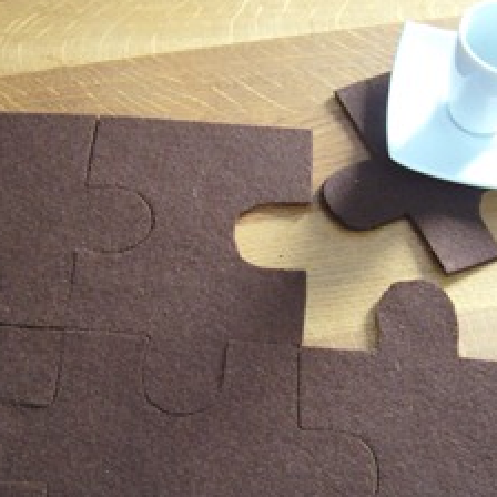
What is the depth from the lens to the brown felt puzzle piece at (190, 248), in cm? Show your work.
Opposite edges: (188, 122), (188, 414)
Actual size across the view ≈ 18.2 cm
Apparent size = 414 - 122 = 292 px
Focal length ≈ 870 px
Distance from the camera = focal length × actual size / apparent size = 870 × 18.2 / 292 = 54.2 cm
